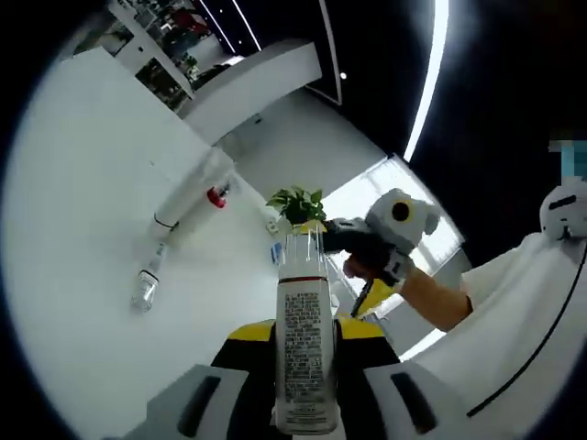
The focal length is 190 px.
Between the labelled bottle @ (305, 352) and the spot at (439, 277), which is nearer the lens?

The labelled bottle @ (305, 352)

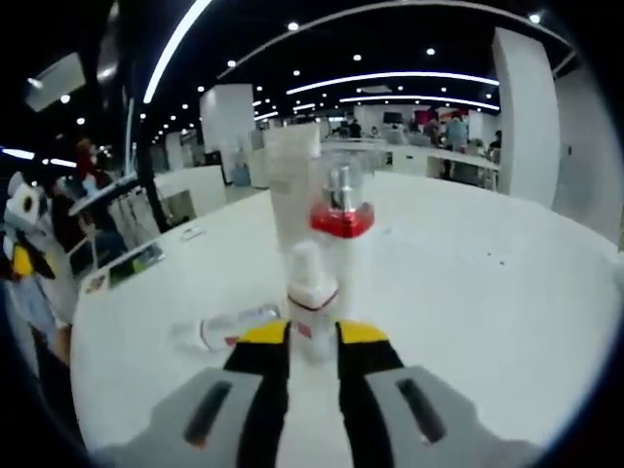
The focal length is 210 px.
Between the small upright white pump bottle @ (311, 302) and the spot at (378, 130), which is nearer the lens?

The small upright white pump bottle @ (311, 302)

